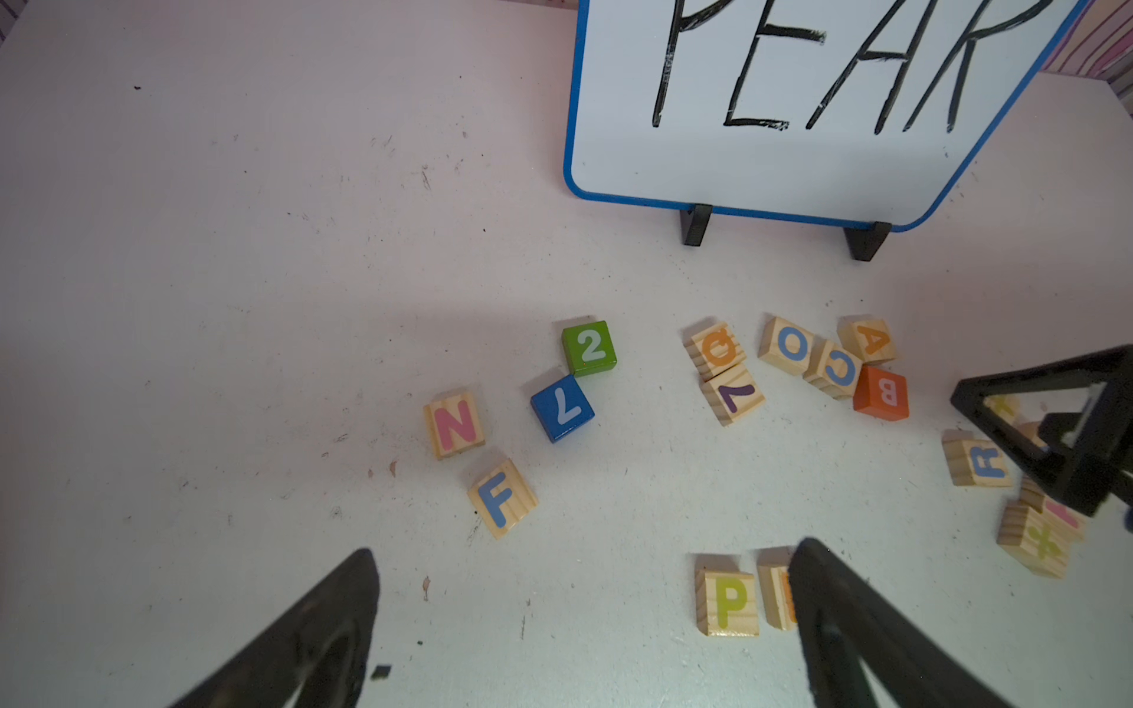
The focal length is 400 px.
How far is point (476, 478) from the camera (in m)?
0.234
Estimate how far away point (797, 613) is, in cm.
8.9
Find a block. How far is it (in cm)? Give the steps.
Location: (501, 495)
Opposite edges: (486, 476), (518, 521)
Size in the image = sqrt((518 - 486)^2 + (521 - 476)^2) = 55 px
True size: about 2.9 cm
Distance from the camera = focal length * true size / size in the image = 400 * 2.9 / 55 = 21.1 cm
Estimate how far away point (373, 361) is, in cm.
24.9
